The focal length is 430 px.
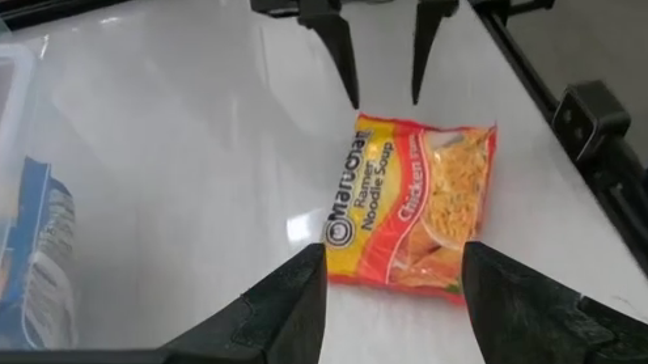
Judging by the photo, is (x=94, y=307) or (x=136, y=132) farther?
(x=136, y=132)

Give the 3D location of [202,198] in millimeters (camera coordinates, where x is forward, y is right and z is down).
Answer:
(377, -104, 15)

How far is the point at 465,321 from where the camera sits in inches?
10.46

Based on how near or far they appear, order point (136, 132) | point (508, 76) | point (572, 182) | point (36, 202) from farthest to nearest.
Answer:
point (136, 132) → point (508, 76) → point (572, 182) → point (36, 202)

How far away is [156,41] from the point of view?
21.19 inches

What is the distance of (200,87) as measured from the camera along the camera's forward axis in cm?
46.8

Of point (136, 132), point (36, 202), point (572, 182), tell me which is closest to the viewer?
point (36, 202)

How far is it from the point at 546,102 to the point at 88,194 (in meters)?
0.421

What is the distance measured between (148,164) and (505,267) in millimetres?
389

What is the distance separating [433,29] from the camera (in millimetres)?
293

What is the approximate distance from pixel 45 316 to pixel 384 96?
1.007 ft

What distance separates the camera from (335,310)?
29.0 cm

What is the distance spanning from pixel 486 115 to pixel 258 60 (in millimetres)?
252

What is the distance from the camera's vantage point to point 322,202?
0.346 m

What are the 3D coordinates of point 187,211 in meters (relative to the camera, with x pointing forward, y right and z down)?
(0.372, -0.115, 0.025)

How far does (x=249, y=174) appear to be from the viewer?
1.249ft

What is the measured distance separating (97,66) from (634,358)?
1.944 ft

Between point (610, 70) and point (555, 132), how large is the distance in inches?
49.90

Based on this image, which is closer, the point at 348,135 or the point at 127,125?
the point at 348,135

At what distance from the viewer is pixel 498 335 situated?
0.268 feet

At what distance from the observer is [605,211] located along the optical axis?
0.935 ft

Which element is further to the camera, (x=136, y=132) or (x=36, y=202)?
(x=136, y=132)

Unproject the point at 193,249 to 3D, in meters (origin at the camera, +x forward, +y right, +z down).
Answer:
(0.347, -0.104, 0.054)
